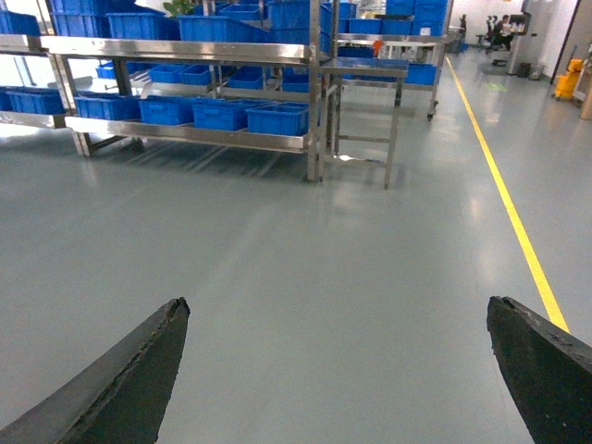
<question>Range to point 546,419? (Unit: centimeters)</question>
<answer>It's roughly 8.0 centimeters from the lens.</answer>
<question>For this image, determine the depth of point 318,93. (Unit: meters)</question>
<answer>The depth is 2.449 meters.</answer>
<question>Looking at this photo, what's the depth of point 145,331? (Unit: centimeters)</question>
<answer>Point 145,331 sits about 8.3 centimeters away.</answer>
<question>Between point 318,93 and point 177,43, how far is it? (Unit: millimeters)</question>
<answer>It comes to 932 millimeters.</answer>
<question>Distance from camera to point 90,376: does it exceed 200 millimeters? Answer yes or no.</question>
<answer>no</answer>
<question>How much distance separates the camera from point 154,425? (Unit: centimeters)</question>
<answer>Looks like 8.4 centimeters.</answer>
